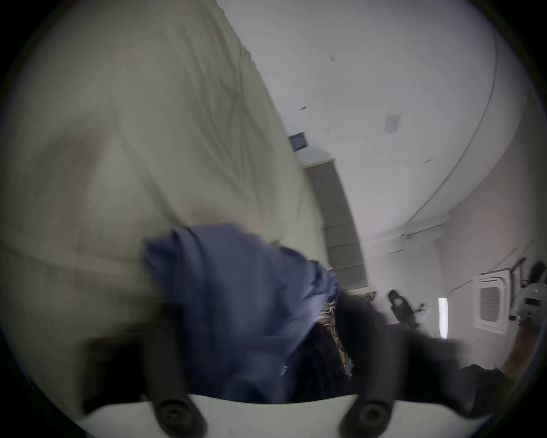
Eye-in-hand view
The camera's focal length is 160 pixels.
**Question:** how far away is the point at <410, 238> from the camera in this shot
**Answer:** about 4.099 meters

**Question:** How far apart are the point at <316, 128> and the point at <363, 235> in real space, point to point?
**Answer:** about 4.000 meters

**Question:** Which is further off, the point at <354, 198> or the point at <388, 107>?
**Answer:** the point at <354, 198>

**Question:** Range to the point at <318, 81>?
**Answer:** about 0.768 meters

